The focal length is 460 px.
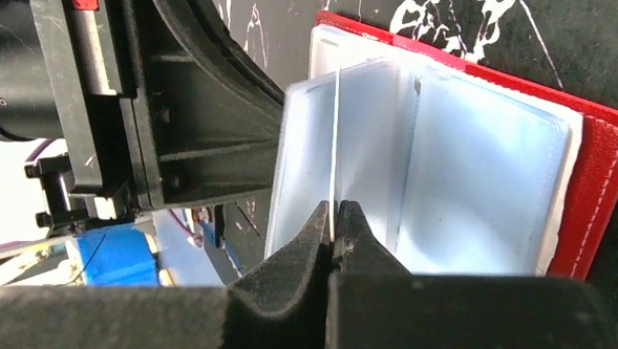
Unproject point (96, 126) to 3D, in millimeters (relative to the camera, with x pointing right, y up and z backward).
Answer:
(-75, 17, -170)

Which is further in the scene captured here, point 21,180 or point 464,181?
point 21,180

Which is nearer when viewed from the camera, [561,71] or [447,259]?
[561,71]

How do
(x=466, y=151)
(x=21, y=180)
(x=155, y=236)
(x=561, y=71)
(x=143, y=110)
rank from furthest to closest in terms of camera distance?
(x=155, y=236), (x=21, y=180), (x=143, y=110), (x=466, y=151), (x=561, y=71)

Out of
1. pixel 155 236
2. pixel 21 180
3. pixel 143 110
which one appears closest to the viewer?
pixel 143 110

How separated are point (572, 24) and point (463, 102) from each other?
0.041 metres

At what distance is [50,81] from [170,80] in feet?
0.125

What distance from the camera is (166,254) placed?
812mm

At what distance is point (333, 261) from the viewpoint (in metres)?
0.094

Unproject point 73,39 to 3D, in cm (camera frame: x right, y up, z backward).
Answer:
(-7.6, 4.4, -15.4)

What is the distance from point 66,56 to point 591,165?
16.6 centimetres

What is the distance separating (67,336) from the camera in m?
0.033

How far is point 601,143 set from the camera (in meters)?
0.117

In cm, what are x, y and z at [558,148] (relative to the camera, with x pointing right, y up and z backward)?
(7.0, 0.7, -12.0)

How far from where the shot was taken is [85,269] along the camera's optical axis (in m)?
0.841

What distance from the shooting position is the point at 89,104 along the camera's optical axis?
0.544 ft

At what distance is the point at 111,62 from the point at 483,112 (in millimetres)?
125

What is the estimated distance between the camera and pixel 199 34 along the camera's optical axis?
0.172 metres

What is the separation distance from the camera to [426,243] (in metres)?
0.179

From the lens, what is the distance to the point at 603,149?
0.383ft

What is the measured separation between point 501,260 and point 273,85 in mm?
121

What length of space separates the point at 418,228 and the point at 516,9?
90 millimetres
